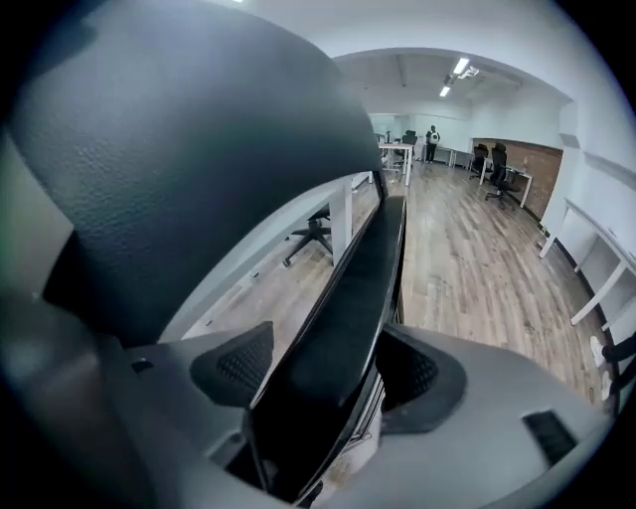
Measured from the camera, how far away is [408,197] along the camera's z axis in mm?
2080

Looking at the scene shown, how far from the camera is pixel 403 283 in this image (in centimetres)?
93.1

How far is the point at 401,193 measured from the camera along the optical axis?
2232mm

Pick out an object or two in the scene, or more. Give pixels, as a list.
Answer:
- textured backrest (169, 150)
- flat black seat panel (352, 298)
